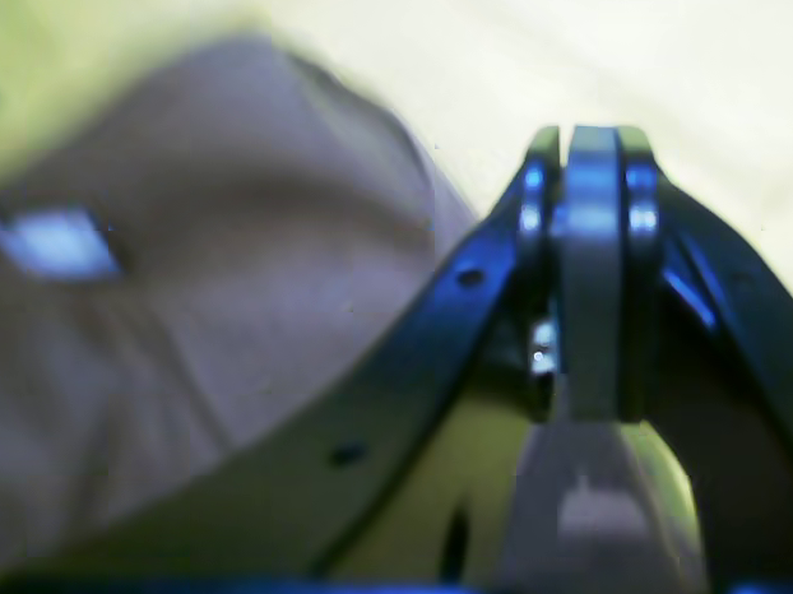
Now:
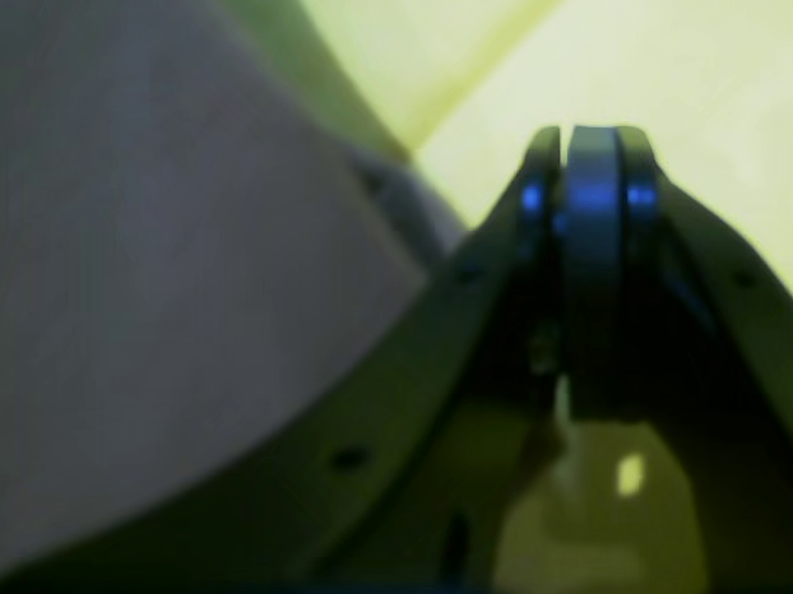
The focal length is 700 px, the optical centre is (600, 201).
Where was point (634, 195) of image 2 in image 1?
on the gripper
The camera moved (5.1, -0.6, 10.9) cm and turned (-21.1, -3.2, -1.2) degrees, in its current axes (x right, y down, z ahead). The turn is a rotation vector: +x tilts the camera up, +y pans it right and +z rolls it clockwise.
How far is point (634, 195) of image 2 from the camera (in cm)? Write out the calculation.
Same point in image 1: it moves with the camera, so can't triangulate
Depth by eye ≈ 9.4 cm
